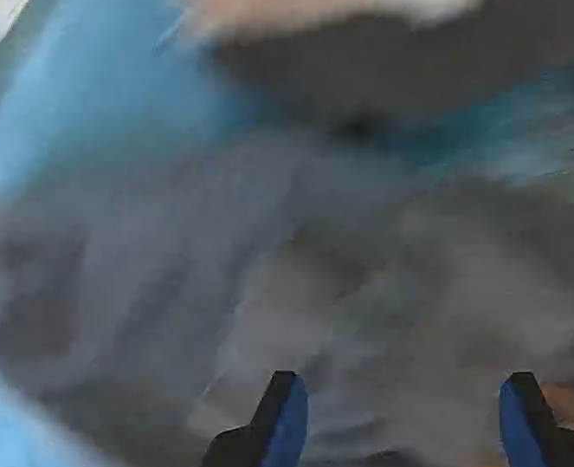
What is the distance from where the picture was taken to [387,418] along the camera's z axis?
0.741ft

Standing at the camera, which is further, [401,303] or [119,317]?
[119,317]

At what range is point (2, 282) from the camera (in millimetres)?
381

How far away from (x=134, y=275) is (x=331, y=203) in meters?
0.139

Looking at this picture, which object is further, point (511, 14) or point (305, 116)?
point (305, 116)

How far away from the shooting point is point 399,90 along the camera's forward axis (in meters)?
0.277

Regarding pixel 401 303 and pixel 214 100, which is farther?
pixel 214 100

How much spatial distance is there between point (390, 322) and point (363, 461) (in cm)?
6.7

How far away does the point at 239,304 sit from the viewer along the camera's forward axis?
0.295 meters

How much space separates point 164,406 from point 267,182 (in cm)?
14.6

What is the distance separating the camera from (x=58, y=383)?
33.3 cm

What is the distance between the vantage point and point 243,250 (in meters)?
0.309

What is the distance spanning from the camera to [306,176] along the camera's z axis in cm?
31.0

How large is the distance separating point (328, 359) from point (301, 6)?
0.187 metres

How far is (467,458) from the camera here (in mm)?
211

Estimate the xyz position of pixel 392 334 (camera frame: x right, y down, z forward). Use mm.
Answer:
(47, 46, 236)

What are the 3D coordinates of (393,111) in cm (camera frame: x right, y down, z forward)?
(5.7, -6.8, 28.5)

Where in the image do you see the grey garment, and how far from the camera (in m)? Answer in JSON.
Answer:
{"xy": [302, 259], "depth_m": 0.284}
